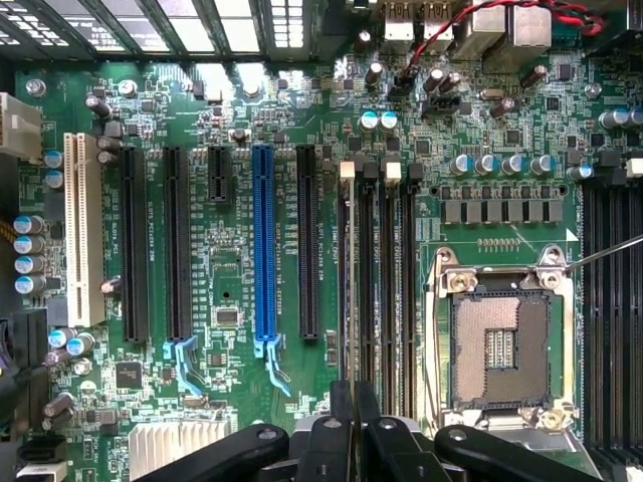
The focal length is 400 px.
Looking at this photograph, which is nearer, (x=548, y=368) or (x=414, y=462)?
(x=414, y=462)

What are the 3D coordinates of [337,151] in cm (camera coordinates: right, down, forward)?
(0.8, -4.6, 19.4)

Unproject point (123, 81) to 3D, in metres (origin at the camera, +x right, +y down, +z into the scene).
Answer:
(-0.094, -0.078, 0.187)

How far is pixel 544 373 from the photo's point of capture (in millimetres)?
199

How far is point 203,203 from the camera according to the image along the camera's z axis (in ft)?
0.626

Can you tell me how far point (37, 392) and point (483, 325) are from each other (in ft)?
0.698

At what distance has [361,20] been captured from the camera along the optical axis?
0.605ft

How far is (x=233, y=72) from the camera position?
191 millimetres

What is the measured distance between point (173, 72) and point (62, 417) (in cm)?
17.1

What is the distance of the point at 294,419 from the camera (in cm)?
19.5

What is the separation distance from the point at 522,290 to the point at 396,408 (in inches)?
3.40

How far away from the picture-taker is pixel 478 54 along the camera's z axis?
190 millimetres

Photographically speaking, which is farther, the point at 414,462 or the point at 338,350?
the point at 338,350

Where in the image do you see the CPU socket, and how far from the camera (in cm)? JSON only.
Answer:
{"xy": [501, 346], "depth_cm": 19.7}

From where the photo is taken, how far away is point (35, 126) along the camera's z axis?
180mm

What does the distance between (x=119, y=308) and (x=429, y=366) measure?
0.154 meters

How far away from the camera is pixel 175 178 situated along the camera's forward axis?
0.183 metres

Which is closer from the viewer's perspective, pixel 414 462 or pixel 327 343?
pixel 414 462
